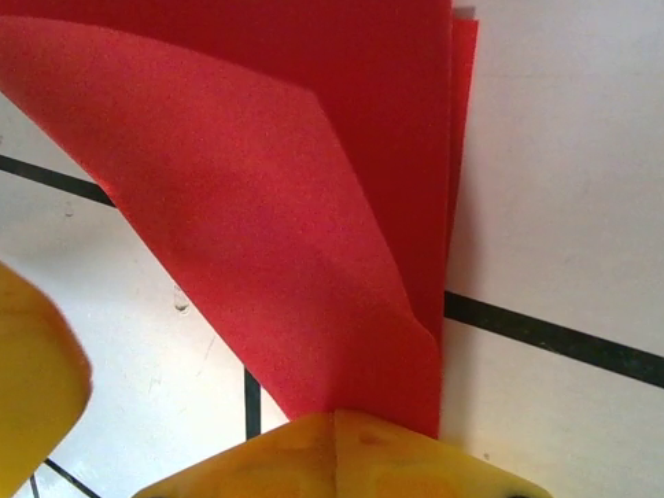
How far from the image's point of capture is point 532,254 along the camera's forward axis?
0.217ft

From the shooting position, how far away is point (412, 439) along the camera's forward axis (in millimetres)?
78

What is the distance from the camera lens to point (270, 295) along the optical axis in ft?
0.29

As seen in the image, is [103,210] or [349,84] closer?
[349,84]

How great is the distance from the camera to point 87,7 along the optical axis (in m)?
0.09

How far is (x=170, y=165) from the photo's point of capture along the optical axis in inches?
3.49

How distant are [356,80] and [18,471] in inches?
2.52

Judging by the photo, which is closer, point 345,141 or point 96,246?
point 345,141

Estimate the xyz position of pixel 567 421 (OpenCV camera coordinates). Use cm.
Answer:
(3.1, 2.2, 7.1)

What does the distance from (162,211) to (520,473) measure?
0.07 meters

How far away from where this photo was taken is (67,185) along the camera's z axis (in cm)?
11.5

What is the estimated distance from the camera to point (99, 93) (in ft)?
0.30

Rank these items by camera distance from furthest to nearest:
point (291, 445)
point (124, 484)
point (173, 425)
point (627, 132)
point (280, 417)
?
point (124, 484), point (173, 425), point (280, 417), point (291, 445), point (627, 132)

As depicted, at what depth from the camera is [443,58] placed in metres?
0.06

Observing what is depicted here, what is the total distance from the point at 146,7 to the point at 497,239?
0.06 meters

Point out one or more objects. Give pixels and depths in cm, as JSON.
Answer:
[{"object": "sheet", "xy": [227, 113], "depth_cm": 7.8}]

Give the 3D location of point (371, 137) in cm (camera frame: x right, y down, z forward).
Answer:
(0.5, -1.4, 6.9)

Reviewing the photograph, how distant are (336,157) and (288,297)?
0.082ft
